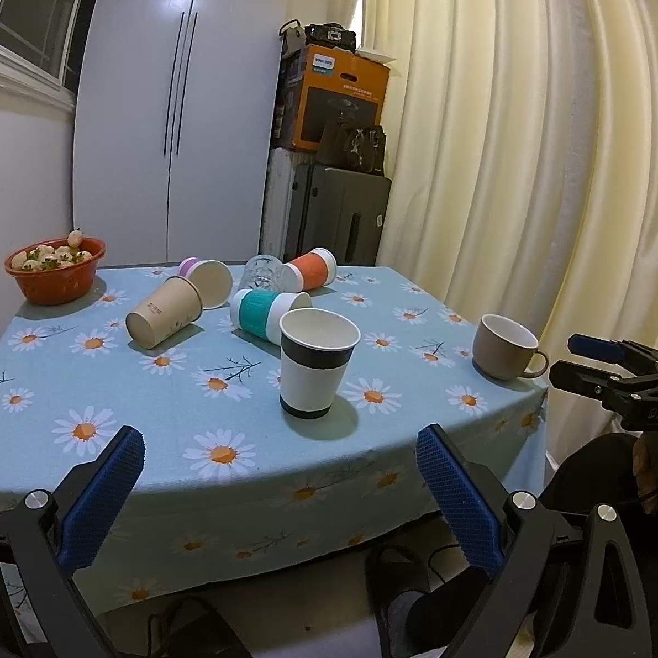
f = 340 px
Would the beige mug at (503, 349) appear on the left or right if this photo were shown unmirrored?
a. right
b. left
Answer:
a. right
In a left-right flipped copy of this picture, which side would the beige mug be on relative to the orange-sleeved cup at (309, 272), right or left?
a. left
b. right
Answer:
a. left
If the orange-sleeved cup at (309, 272) tows the brown paper cup at (171, 307) behind it, which way is the pair heading in the image, right or left?
a. left
b. right
Answer:
b. right
